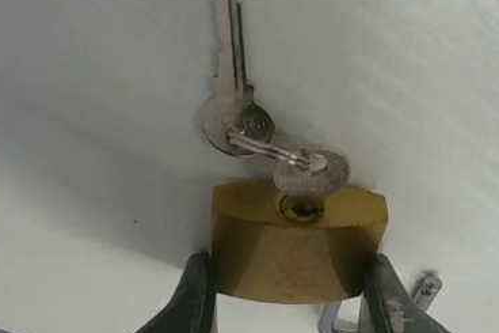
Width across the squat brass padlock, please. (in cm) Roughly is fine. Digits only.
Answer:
4
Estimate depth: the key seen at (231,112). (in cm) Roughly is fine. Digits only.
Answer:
11
